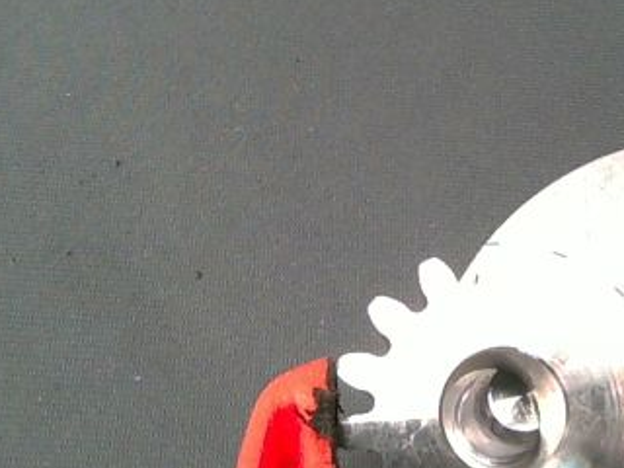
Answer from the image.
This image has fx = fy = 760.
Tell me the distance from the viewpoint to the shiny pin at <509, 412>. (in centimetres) 8.6 cm
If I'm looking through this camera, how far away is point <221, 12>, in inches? 7.1 in
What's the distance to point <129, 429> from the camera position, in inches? 5.9 in
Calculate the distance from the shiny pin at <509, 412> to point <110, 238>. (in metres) 0.102 m
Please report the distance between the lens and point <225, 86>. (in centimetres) 17.3 cm
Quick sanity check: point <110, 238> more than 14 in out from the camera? no
